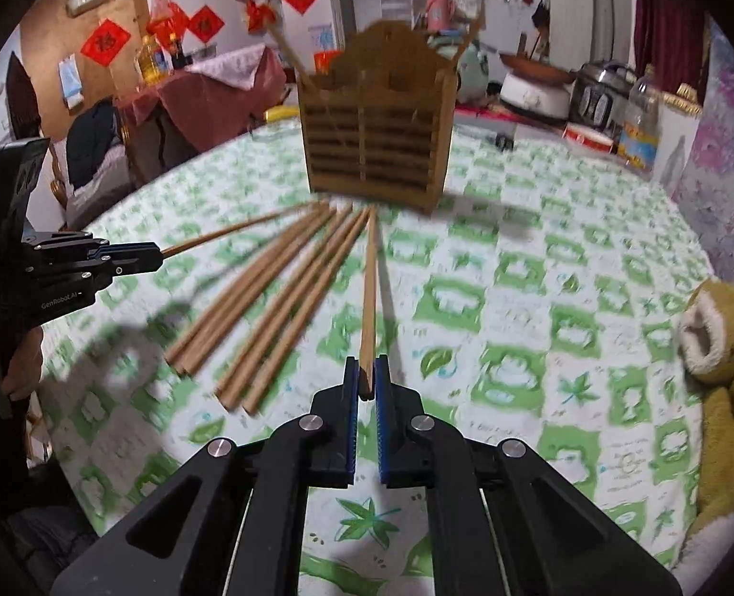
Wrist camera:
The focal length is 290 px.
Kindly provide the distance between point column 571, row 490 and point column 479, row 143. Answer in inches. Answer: Roughly 20.6 inches
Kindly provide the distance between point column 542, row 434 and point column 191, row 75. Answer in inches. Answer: Roughly 71.6 inches
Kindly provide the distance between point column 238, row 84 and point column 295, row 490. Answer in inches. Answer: Roughly 76.8 inches
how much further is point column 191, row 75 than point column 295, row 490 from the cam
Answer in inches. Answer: Roughly 37.0 inches
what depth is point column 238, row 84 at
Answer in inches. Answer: Roughly 50.6 inches
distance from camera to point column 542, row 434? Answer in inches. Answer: Roughly 4.9 inches
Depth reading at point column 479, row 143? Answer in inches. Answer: Roughly 17.1 inches
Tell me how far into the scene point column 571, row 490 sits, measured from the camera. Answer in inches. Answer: Roughly 1.7 inches
